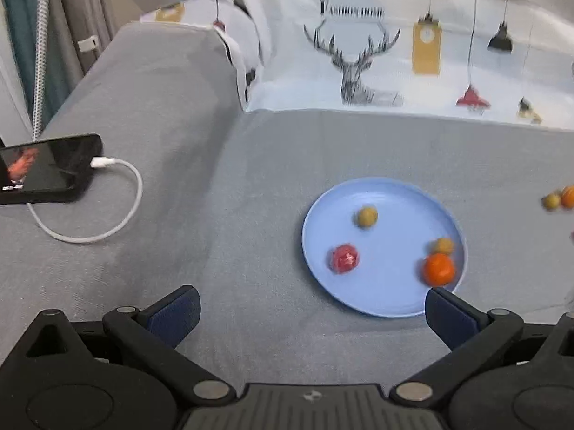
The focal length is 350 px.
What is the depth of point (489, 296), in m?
0.380
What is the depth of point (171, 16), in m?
0.549
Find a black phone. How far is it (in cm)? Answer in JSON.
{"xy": [42, 168], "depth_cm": 24.5}
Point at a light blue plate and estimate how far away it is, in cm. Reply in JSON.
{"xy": [395, 291], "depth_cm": 38.3}
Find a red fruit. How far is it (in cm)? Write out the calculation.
Location: (344, 258)
Edges: (329, 266), (357, 251)
Span in the image = √((357 − 329)² + (266 − 251)²) = 32 px
True span ≈ 3.6 cm
Depth = focal length × true span ÷ span in the image = 350 × 3.6 ÷ 32 = 39.4 cm
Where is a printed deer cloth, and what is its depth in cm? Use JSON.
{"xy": [372, 68], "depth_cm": 66.7}
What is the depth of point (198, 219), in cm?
39.7
